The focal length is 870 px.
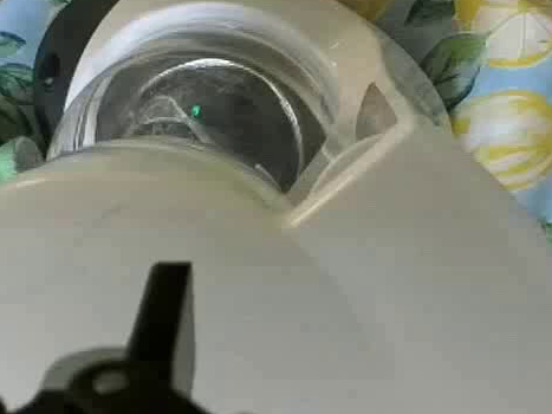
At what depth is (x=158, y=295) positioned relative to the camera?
0.142 metres

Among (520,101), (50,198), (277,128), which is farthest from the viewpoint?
(520,101)

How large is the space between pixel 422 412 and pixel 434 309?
2.8 centimetres

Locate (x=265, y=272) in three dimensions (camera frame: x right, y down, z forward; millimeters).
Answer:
(-3, 17, 229)

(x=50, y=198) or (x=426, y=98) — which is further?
(x=426, y=98)

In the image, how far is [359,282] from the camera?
0.231 metres

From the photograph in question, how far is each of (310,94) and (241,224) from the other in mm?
260

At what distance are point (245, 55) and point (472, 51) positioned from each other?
0.469 ft

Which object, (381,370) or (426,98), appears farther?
(426,98)

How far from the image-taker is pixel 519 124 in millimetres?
538

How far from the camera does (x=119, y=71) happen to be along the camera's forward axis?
0.482m

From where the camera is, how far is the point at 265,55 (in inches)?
18.73

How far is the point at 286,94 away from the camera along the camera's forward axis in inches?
18.84

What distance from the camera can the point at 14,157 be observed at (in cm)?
51.3

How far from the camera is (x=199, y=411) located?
0.109 metres

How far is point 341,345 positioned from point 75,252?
75 millimetres

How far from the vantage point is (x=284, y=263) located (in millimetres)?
229

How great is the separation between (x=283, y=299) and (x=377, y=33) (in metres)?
0.300

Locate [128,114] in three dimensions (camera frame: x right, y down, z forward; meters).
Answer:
(-0.083, -0.053, 0.488)

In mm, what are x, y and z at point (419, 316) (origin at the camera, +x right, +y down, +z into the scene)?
(38, 29, 232)

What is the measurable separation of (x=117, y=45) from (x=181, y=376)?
14.64 inches

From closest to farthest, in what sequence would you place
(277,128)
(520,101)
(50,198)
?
(50,198) → (277,128) → (520,101)
